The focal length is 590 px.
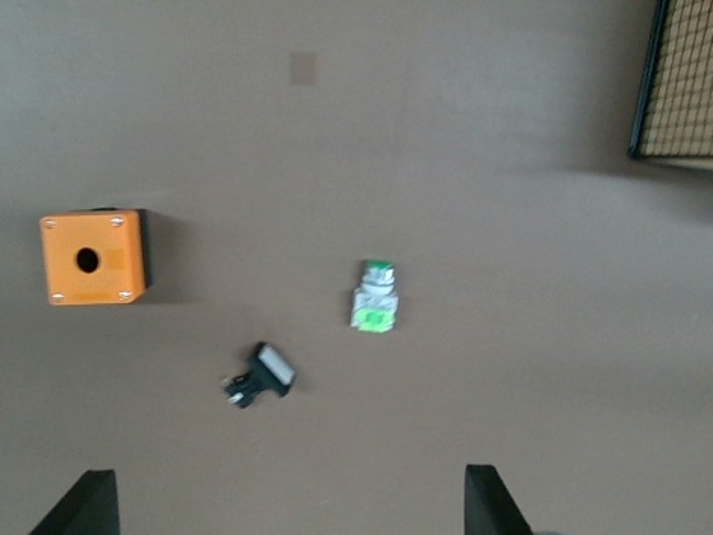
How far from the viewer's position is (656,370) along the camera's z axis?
0.609m

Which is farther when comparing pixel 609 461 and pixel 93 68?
pixel 609 461

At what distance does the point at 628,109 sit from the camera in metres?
0.555

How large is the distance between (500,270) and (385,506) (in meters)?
0.275

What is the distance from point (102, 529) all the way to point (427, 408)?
1.601 feet

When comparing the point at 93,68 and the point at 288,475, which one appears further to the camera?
the point at 288,475

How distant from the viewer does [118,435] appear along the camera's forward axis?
0.587m

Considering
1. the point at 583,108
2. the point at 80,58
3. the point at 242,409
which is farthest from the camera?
the point at 242,409

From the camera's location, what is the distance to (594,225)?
1.885ft

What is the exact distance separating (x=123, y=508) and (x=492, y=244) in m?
0.465

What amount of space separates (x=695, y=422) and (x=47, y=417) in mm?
666

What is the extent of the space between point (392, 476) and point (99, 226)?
1.250 feet

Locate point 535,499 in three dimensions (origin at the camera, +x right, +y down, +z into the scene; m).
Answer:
(0.188, 0.245, 0.630)

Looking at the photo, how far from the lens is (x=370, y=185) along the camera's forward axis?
0.552 m

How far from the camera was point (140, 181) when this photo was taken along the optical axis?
0.538 meters

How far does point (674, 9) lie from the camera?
0.529 m

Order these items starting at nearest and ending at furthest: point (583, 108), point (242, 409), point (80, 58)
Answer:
point (80, 58) → point (583, 108) → point (242, 409)

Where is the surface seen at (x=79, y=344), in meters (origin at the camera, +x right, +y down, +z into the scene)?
(-0.273, 0.076, 0.566)

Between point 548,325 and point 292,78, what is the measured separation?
0.344 metres

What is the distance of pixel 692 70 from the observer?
0.506m

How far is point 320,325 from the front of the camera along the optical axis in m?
0.577

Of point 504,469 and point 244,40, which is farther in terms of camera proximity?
point 504,469

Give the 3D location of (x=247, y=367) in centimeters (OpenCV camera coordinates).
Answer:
(-10.9, 9.9, 58.1)
